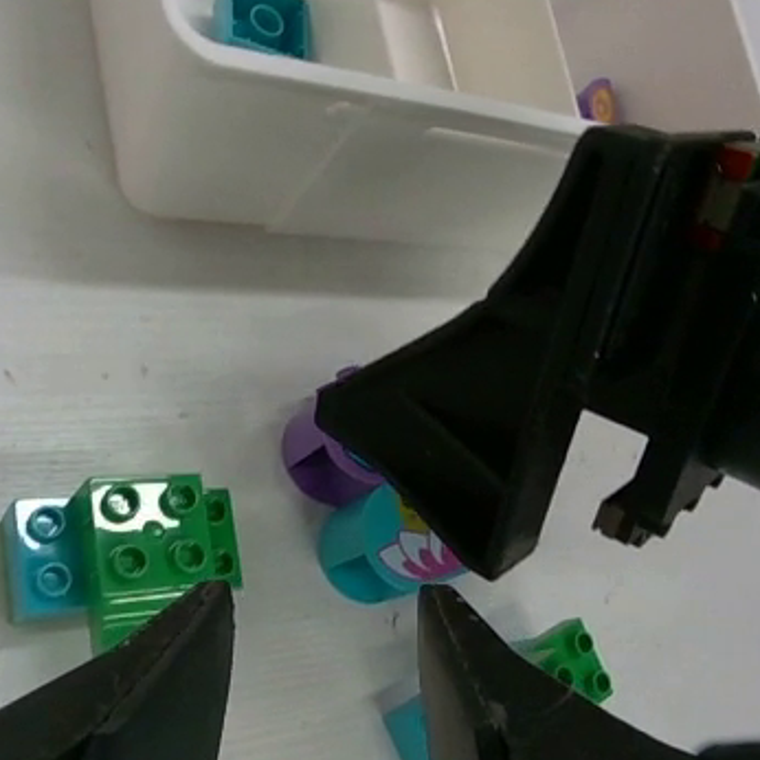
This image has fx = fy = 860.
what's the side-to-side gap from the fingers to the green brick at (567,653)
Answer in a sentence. For the fingers to line up with the green brick at (567,653), the hand should shift 8 centimetres right.
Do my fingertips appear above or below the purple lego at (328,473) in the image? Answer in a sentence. In the image, the fingertips are below the purple lego at (328,473).
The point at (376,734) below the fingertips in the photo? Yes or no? Yes.
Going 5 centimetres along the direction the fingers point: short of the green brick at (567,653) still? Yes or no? Yes
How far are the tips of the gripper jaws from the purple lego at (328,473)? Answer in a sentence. The purple lego at (328,473) lies roughly 15 centimetres from the fingertips.
